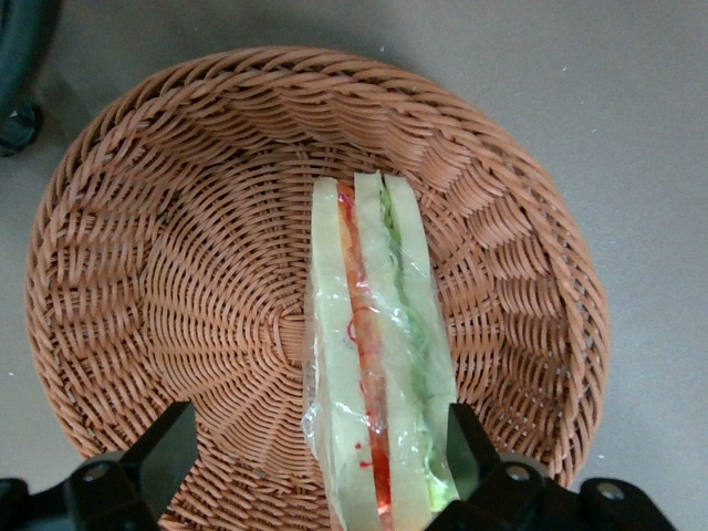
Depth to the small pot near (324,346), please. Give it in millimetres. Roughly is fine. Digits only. No small pot in this image
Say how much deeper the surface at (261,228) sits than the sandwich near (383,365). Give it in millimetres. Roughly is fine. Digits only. 76
